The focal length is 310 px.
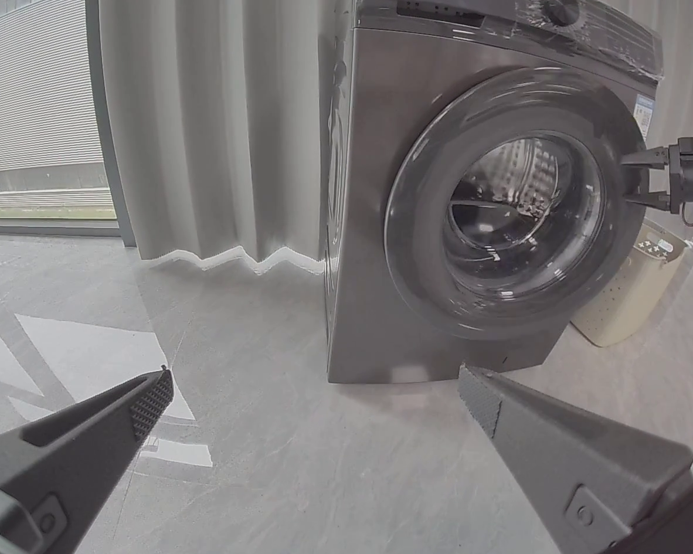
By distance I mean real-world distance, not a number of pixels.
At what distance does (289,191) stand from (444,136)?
69.2cm

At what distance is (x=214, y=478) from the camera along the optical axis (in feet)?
1.698

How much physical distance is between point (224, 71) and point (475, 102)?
0.740m

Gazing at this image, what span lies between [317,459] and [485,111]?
68.5cm

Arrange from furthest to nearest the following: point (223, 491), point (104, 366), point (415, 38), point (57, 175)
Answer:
1. point (57, 175)
2. point (104, 366)
3. point (223, 491)
4. point (415, 38)

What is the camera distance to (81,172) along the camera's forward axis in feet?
3.226

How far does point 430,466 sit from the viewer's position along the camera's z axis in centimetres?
59.1

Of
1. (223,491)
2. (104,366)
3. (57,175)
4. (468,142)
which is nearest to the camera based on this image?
(468,142)

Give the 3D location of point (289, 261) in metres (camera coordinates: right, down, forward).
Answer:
(-0.214, -0.057, 1.134)

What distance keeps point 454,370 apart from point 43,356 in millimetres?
1104

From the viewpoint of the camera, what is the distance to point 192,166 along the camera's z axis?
0.836 meters

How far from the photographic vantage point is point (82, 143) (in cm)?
89.0

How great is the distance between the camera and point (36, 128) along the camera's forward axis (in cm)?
80.2

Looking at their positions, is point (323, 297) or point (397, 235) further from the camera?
point (323, 297)

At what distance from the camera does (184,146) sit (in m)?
0.787

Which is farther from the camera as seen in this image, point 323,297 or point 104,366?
point 323,297

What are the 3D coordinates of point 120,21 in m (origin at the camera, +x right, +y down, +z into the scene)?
(-0.635, -0.705, 0.516)

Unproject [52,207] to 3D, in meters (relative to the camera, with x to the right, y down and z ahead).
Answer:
(-1.469, -0.285, 1.076)

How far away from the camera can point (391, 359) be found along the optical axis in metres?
0.676

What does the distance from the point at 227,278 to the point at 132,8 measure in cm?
92.7

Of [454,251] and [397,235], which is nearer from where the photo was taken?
[397,235]

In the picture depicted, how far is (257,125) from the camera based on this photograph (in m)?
0.795

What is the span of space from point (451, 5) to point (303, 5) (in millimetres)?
573
